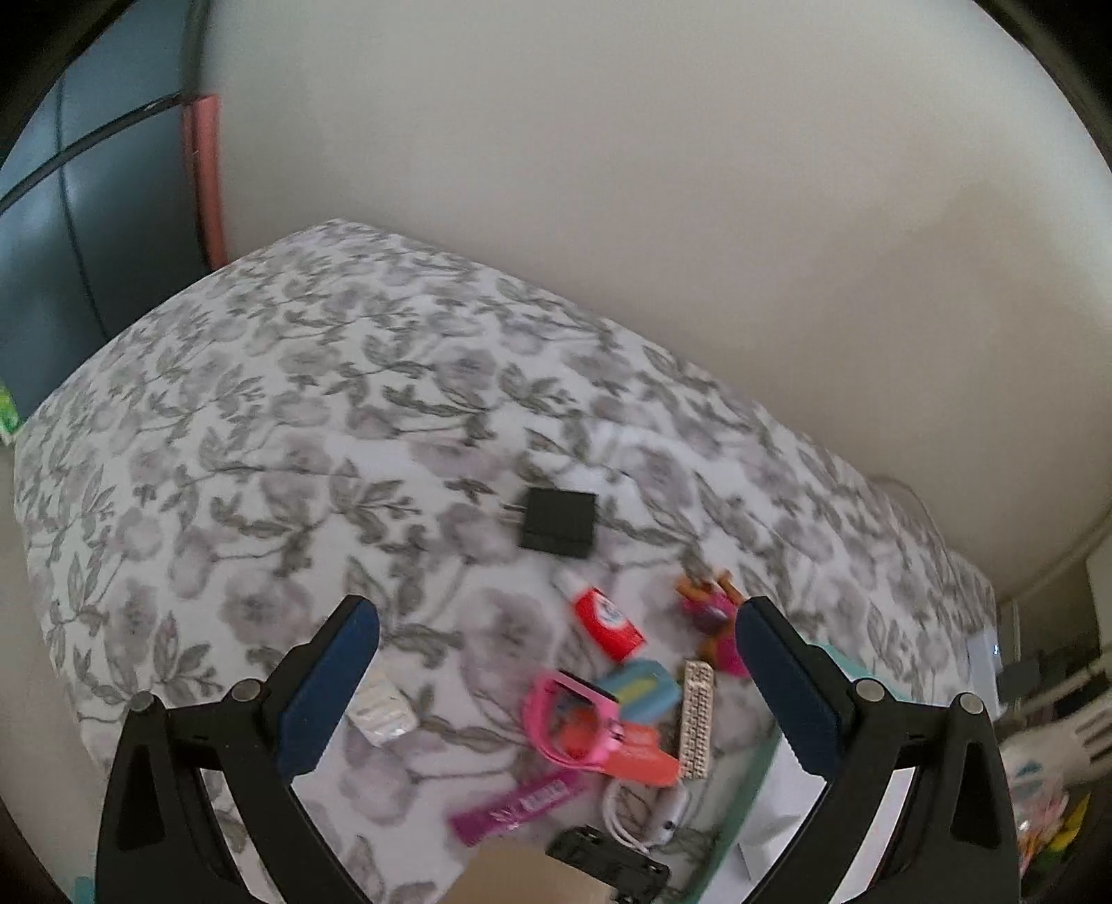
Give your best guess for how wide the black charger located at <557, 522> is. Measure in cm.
about 5.1 cm
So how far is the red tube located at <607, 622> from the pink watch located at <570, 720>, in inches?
about 2.6 in
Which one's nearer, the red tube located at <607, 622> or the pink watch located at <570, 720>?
the pink watch
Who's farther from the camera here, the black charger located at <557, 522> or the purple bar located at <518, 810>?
the black charger
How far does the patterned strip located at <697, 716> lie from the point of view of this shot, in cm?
about 23.1 cm
